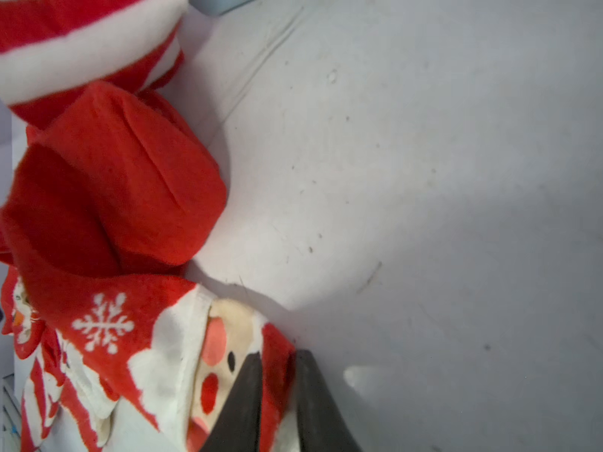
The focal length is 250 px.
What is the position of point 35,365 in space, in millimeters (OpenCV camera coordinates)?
(-284, 140, 247)

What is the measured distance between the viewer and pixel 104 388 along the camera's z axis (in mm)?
164

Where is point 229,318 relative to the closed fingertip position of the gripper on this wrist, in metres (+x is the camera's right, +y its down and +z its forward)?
(-0.021, -0.013, 0.007)

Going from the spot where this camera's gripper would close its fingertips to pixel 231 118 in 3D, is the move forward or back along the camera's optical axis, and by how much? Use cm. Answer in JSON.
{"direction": "forward", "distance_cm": 1.8}

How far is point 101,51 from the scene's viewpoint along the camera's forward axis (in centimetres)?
8.7

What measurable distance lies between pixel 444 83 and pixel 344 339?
8.1cm

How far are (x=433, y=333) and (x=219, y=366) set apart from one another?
80mm

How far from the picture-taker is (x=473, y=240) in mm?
74

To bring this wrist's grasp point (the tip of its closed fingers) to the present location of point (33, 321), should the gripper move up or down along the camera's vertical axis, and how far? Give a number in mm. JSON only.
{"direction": "down", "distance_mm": 38}

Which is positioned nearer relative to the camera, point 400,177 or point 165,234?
point 400,177

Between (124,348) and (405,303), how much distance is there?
0.107 m

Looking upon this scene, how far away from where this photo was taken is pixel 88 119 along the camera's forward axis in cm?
8.8

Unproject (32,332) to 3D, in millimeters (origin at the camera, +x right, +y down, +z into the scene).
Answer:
(-263, 98, 225)

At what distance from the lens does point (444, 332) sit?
0.077m

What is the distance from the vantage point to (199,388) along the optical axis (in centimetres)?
10.4

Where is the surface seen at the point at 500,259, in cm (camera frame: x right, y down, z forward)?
(5.1, 0.8, 7.1)

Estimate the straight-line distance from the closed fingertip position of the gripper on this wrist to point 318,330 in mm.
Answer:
19

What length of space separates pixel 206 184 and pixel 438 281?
9.1 cm

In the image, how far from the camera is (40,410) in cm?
23.2

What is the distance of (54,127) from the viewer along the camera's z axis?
0.299 feet

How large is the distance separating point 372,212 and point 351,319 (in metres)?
0.035

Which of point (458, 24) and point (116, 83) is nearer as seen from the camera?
point (458, 24)

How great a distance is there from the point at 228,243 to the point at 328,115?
0.222 feet

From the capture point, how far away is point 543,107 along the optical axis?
0.067 metres

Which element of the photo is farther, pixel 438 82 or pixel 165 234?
pixel 165 234
